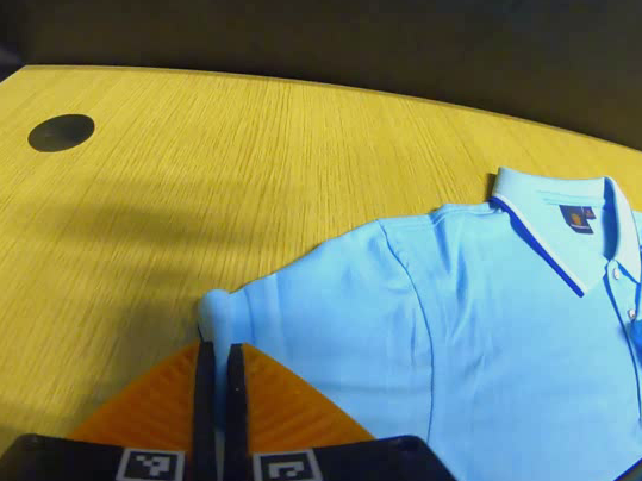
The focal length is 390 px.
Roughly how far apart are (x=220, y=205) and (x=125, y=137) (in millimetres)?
100

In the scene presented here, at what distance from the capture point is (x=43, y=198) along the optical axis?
0.19m

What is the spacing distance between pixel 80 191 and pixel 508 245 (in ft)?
0.93

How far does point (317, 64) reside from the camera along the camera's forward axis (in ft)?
0.98

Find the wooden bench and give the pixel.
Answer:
[1,270]

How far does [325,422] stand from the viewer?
100 millimetres

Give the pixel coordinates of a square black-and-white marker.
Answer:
(151, 466)

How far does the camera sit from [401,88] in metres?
0.33

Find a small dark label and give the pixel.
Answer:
(579,219)

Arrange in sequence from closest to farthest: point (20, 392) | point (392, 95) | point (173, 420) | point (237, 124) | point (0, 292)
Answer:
point (173, 420)
point (20, 392)
point (0, 292)
point (237, 124)
point (392, 95)

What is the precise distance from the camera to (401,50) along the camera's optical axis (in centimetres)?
28.5

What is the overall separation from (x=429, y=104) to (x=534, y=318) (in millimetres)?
238

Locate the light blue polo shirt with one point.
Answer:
(512, 342)

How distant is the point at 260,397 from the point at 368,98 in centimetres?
29.6

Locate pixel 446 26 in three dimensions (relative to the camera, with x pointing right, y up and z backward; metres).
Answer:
(0.117, 0.189, -0.258)

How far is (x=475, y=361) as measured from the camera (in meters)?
0.19

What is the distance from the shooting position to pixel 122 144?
23.2cm

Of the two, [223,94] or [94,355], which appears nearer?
[94,355]

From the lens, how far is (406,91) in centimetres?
33.0

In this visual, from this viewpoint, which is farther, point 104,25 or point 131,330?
point 104,25

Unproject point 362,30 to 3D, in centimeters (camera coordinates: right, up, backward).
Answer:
(4.4, 18.7, -26.5)
